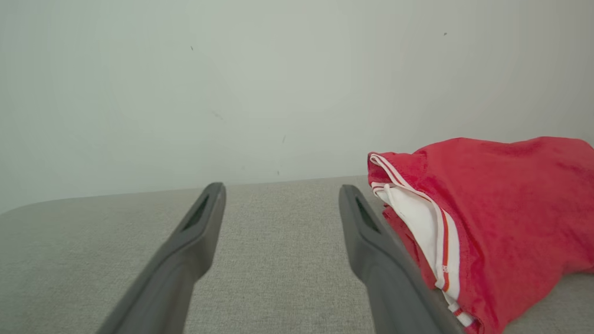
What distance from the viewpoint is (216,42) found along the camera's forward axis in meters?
0.64

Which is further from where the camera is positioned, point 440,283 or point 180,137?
point 180,137

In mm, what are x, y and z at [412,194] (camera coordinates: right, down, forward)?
(106, 25, 271)

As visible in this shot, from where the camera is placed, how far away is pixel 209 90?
27.27 inches

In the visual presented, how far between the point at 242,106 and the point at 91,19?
1.326 feet

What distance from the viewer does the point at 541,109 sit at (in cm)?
66.9

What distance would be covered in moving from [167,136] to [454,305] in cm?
73.2

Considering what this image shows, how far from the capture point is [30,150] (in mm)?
814

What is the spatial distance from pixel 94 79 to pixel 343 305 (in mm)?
788

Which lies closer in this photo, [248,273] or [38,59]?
[248,273]

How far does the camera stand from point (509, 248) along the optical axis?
22.9 cm

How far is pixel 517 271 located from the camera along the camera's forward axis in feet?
0.71

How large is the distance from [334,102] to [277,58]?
168 millimetres

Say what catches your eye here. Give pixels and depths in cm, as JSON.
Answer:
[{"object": "garment", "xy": [528, 216], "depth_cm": 24.5}]

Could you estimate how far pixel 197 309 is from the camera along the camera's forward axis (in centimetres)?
26.2

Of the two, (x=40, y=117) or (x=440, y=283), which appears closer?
(x=440, y=283)

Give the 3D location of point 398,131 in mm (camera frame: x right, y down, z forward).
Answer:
(248, -86, 718)

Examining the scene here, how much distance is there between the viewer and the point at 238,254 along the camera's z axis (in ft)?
1.04
